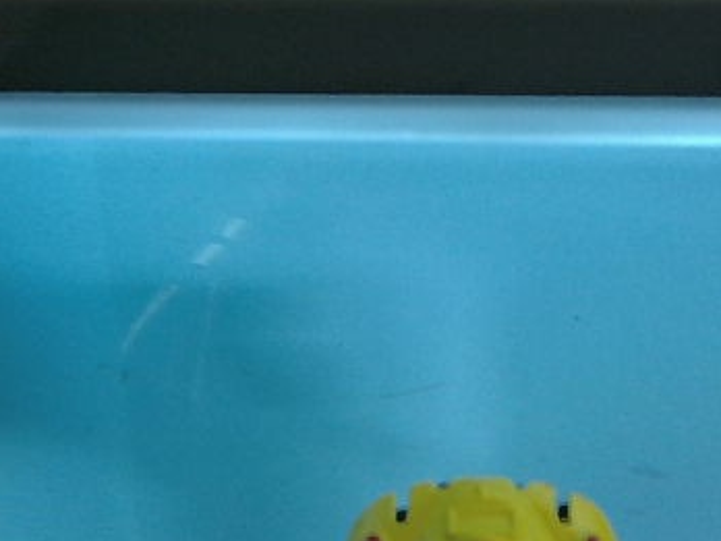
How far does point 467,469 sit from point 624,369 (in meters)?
0.046

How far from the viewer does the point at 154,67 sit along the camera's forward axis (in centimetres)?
21.9

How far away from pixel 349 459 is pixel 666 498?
0.078 meters

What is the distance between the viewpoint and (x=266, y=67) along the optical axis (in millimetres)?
215

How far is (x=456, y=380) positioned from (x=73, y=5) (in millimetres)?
124

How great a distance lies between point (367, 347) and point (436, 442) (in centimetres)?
3.0

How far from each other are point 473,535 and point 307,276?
0.314 feet

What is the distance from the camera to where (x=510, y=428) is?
23.2 centimetres

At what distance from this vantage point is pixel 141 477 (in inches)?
9.87

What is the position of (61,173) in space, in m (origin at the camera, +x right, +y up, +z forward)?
(-0.071, 0.023, 0.229)

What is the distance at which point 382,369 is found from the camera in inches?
9.18

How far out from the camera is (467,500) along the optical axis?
0.153 meters

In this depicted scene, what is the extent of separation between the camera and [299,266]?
229mm

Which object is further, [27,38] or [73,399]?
[73,399]

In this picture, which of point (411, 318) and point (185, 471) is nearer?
point (411, 318)

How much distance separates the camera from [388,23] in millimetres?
208

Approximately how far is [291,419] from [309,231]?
0.049 m

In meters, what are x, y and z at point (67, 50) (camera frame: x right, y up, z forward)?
(-0.067, 0.050, 0.222)

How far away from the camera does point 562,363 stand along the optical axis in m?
0.226

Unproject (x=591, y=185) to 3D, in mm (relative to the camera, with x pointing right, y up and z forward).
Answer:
(52, 19, 212)
